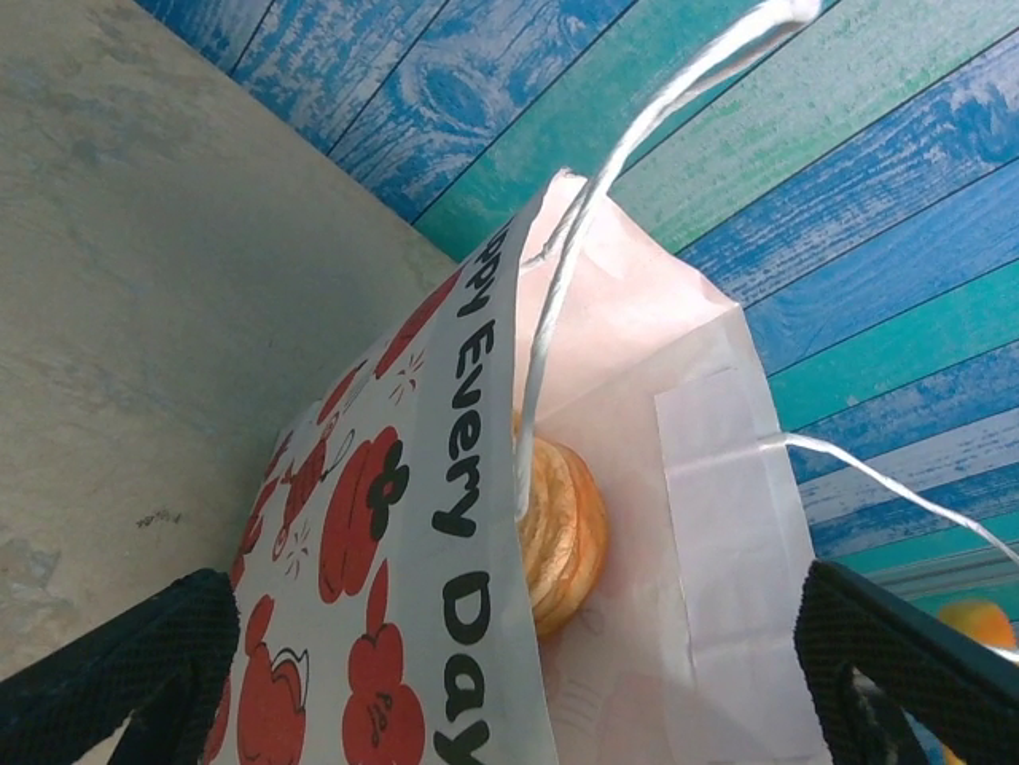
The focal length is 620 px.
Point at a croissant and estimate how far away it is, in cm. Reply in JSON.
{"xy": [564, 526], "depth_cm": 25.5}
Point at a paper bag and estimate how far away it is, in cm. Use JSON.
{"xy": [387, 652], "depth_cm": 15.6}
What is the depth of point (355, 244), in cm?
51.0
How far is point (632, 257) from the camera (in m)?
0.253
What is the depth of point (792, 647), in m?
0.209
